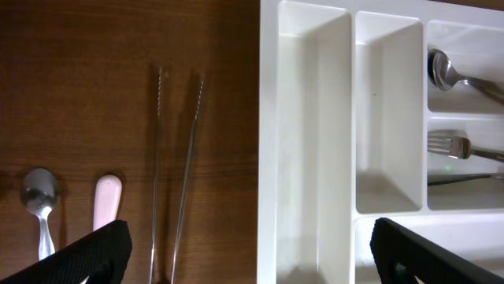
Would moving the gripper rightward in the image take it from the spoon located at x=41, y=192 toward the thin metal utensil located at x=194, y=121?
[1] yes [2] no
[1]
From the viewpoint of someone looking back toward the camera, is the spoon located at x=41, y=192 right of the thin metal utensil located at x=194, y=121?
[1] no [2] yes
[2]
